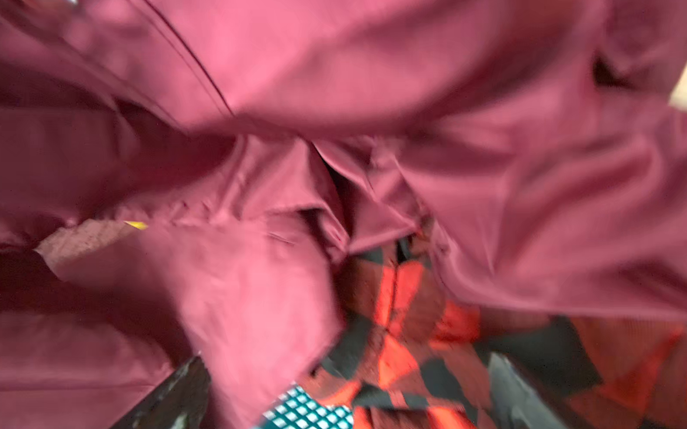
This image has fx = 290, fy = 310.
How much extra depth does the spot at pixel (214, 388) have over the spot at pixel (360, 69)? 7.1 centimeters
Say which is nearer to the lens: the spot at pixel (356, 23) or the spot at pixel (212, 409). the spot at pixel (356, 23)
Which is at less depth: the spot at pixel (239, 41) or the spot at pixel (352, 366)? the spot at pixel (239, 41)
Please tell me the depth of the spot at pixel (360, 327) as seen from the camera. 19.0 centimeters
